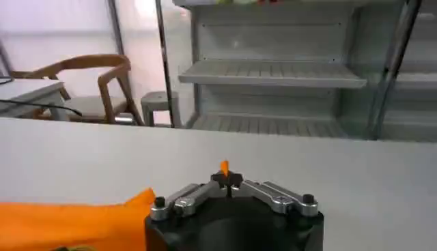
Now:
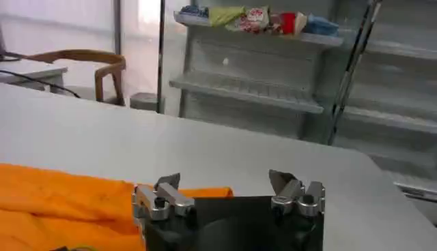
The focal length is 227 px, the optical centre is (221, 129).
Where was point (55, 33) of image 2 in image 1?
[55, 43]
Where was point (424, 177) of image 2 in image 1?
out of view
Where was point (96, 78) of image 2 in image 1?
[100, 85]
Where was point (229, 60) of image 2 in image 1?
[242, 40]
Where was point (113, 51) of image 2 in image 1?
[116, 52]
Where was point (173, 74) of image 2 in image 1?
[182, 67]
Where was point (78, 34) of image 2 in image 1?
[77, 40]
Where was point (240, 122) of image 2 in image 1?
[264, 109]
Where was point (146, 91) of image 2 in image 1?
[157, 89]
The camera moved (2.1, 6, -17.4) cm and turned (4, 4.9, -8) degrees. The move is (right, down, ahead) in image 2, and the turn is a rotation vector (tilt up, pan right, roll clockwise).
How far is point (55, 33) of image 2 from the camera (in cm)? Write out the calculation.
Match in image 1: (55, 43)
Lens distortion: small
Without the rotation = (55, 43) rotated by (-4, -4.9, 8) degrees = (42, 31)
Shift in x = 42 - 55 = -13 px
Pixels from centre = 42 - 221 = -179 px
Depth = (focal length · move right - pixels from centre · move ahead) / shift = (227 · 2.1 - (-179) · (-17.4)) / (-13) = (476.7 - 3114.6) / (-13) = -2637.9 / (-13) = 202.9 cm
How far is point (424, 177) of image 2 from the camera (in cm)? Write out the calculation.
Match in image 1: out of view, so can't triangulate
Depth ≈ 132.8 cm
